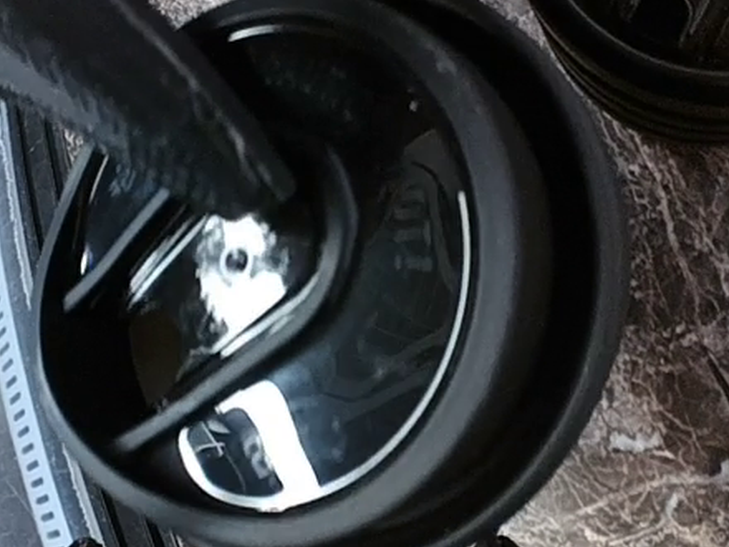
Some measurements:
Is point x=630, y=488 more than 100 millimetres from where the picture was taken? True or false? True.
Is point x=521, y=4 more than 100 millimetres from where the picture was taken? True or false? True.
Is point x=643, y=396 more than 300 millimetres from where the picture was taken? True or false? False.
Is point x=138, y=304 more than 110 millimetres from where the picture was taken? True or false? False.
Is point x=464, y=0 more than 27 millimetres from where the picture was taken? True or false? True.
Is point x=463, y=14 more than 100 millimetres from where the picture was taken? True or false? False.
